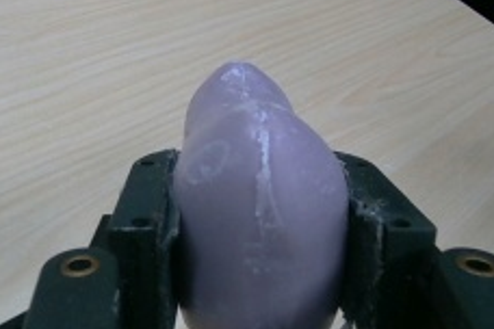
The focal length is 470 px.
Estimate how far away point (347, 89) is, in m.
0.380
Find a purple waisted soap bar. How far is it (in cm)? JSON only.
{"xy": [258, 172], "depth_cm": 7.5}
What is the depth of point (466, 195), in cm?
33.5
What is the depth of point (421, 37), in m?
0.463
